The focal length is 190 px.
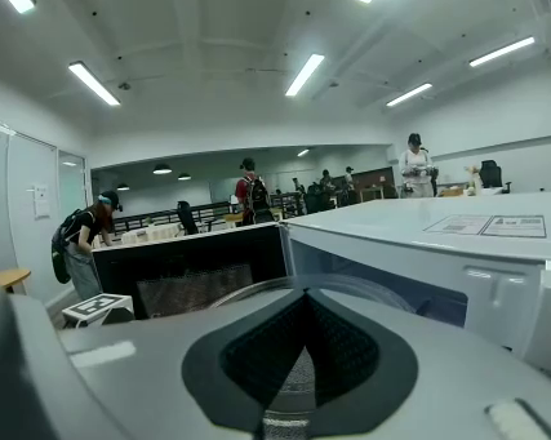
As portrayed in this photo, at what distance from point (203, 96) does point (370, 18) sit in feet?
12.046

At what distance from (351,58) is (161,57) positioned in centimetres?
358.8

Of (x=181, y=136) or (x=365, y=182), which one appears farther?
(x=365, y=182)

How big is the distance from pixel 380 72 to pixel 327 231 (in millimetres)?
4891

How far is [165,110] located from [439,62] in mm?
5939

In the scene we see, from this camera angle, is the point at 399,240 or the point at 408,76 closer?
the point at 399,240

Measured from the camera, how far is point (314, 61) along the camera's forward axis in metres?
2.187

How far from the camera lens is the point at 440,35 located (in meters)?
1.709

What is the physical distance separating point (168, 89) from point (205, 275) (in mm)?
4970

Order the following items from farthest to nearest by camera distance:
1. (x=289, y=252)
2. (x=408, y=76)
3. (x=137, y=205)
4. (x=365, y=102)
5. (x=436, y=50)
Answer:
(x=137, y=205) → (x=365, y=102) → (x=408, y=76) → (x=436, y=50) → (x=289, y=252)

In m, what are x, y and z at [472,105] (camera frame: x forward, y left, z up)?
(2.544, -4.350, 2.494)

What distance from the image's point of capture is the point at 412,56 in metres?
2.450

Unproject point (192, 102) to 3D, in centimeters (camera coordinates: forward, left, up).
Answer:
(380.3, 191.8, 252.5)

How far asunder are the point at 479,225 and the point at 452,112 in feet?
18.259

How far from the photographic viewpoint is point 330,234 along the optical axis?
0.751 feet

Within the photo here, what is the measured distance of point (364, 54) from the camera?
2.621m

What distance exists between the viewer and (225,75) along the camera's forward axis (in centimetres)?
348.8

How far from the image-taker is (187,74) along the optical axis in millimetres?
3249

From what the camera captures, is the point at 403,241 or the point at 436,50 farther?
the point at 436,50

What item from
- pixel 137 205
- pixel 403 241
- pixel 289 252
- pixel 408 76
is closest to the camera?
pixel 403 241

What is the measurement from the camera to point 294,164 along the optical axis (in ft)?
19.230

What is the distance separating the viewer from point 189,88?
3.720 m

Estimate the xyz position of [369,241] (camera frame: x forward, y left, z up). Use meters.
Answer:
(0.169, -0.087, -0.022)
